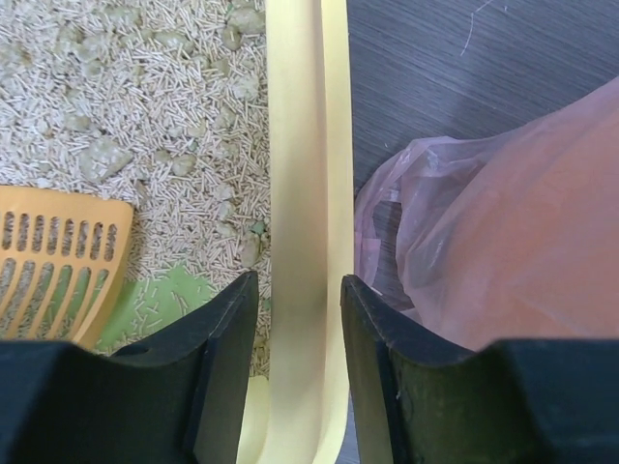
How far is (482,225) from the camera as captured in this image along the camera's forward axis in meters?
0.178

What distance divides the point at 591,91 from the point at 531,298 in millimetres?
219

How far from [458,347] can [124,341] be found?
0.677ft

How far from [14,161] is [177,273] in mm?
113

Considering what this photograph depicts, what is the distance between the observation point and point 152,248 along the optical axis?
224mm

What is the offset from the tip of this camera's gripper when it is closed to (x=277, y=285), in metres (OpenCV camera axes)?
(-0.008, 0.000, -0.010)

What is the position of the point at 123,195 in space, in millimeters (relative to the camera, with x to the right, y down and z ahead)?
(-107, -24, 223)

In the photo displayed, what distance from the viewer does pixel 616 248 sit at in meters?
0.098

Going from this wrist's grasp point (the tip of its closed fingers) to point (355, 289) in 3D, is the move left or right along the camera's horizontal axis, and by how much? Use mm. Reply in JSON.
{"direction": "right", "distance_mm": 19}

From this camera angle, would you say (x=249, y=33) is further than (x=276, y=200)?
Yes

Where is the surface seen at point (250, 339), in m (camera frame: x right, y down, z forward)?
(-0.018, 0.033, 0.123)

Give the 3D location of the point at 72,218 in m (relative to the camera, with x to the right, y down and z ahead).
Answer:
(-0.136, -0.010, 0.220)

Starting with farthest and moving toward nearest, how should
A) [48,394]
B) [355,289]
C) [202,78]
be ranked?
[202,78]
[355,289]
[48,394]

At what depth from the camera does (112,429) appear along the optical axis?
0.141ft

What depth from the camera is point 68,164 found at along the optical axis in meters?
0.219

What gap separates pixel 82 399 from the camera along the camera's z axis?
0.037 meters

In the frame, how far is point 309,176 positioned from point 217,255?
0.114m

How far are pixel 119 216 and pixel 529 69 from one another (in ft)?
0.938

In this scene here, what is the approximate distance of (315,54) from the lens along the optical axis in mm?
134

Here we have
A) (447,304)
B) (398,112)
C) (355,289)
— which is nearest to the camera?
(355,289)

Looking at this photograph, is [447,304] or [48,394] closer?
[48,394]

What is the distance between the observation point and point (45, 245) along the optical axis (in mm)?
220

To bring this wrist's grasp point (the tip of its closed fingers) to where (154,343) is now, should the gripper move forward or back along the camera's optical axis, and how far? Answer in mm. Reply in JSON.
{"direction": "back", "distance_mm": 69}

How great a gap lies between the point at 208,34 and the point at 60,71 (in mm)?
85

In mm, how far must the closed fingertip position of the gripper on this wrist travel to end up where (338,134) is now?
61

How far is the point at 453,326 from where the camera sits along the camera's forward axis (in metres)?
0.170

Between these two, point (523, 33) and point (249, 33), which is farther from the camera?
point (523, 33)
